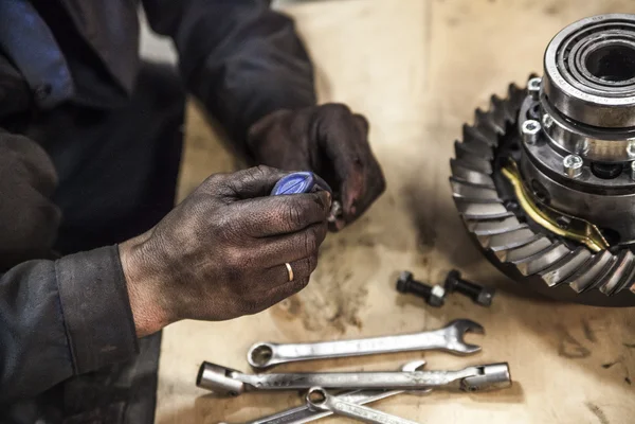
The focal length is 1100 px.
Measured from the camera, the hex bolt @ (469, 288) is 0.89 m away.
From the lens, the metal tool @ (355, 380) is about 0.84 m away.
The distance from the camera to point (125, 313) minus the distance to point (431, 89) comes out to -0.25 m.
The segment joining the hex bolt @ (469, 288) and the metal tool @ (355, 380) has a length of 0.12 m.
